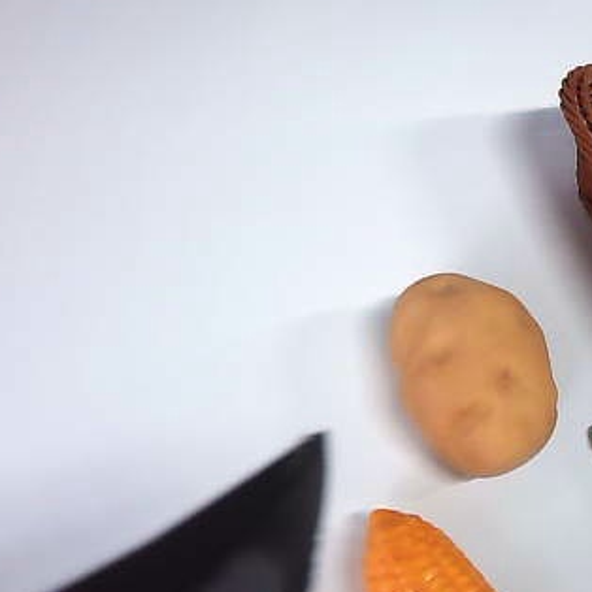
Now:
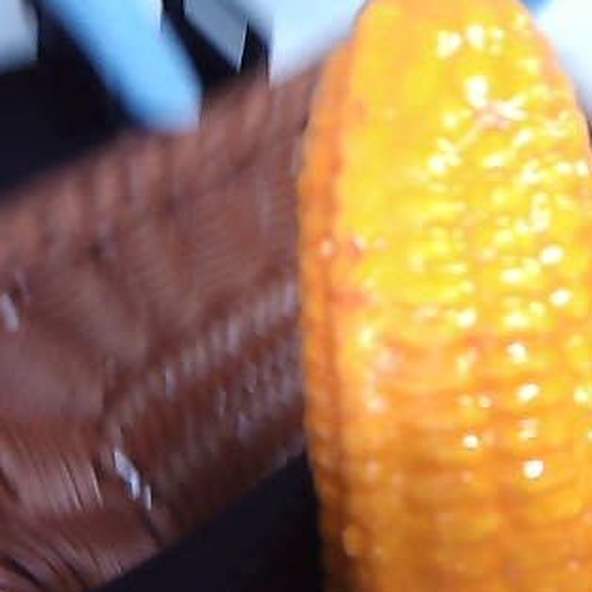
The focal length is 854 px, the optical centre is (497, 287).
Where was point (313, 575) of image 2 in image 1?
on the gripper
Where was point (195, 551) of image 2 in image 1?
on the gripper
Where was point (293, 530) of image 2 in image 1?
on the gripper
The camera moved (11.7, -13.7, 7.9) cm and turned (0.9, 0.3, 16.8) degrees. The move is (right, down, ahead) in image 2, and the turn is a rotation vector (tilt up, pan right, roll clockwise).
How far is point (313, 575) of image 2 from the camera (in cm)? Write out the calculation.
Match in image 1: it moves with the camera, so can't triangulate
Estimated depth ≈ 9.4 cm
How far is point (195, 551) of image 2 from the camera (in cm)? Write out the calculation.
Match in image 1: it moves with the camera, so can't triangulate
Estimated depth ≈ 8.3 cm
